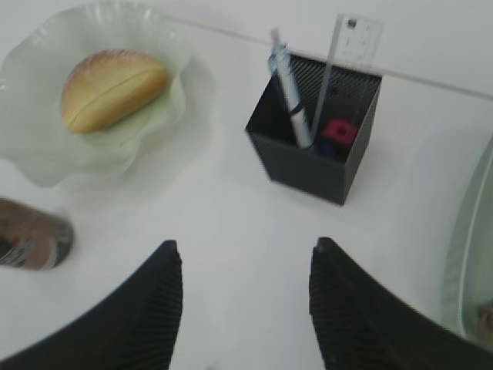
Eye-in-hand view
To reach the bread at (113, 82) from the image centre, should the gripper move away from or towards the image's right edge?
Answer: away from
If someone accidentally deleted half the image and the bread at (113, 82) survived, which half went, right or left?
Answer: right
